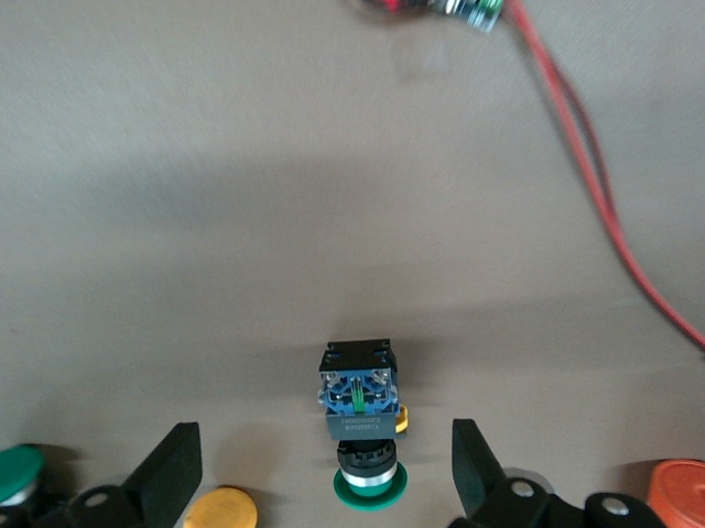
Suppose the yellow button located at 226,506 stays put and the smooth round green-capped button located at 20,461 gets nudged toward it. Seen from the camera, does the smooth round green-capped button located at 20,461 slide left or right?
Right
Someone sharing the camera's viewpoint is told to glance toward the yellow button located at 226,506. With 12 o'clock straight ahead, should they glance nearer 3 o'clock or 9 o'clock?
9 o'clock
